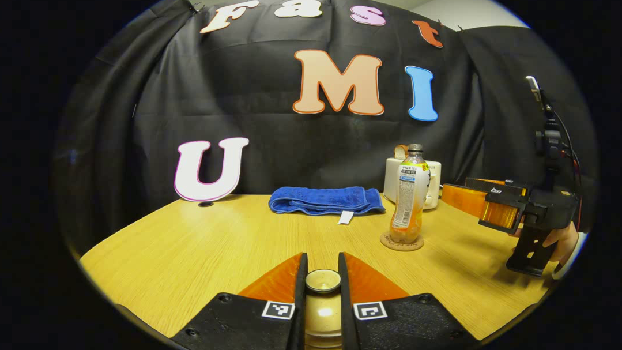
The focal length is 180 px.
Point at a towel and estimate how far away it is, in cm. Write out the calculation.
Pixel: (325, 200)
Endpoints: (269, 201), (381, 201)
Apparent span = 381 - 269 = 112 px
Actual span: about 33.1 cm
Distance from the camera = focal length * actual span / apparent span = 180 * 33.1 / 112 = 53.2 cm
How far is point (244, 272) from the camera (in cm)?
20.8
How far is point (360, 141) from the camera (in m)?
0.670
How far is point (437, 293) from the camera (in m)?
0.146
